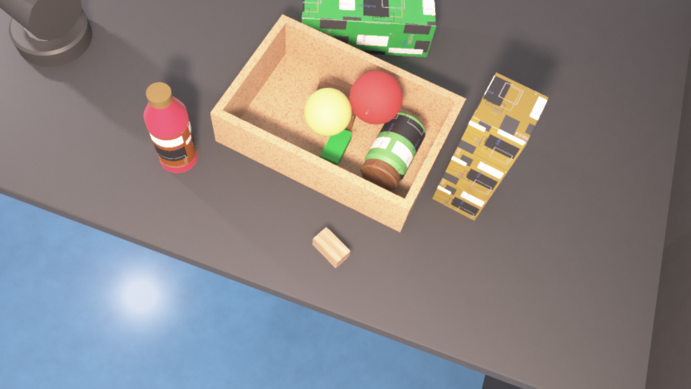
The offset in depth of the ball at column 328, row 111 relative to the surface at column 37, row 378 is -0.742 m.
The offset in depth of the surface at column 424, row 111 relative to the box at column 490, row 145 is 0.211 m.
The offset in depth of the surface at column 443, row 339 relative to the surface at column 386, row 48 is -0.177 m.
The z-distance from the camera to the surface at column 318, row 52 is 0.959 m.
